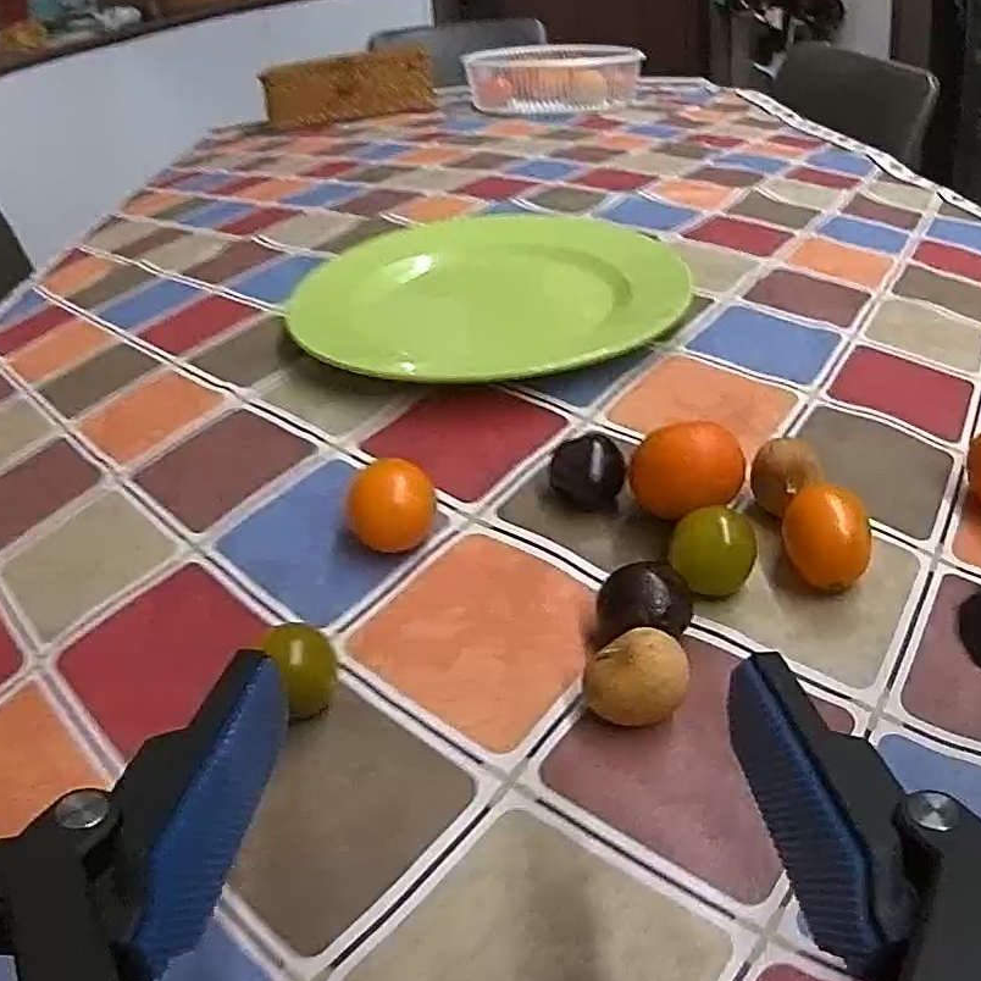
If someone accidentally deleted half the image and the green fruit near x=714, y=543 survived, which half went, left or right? Left
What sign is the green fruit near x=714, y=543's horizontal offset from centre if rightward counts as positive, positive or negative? Positive
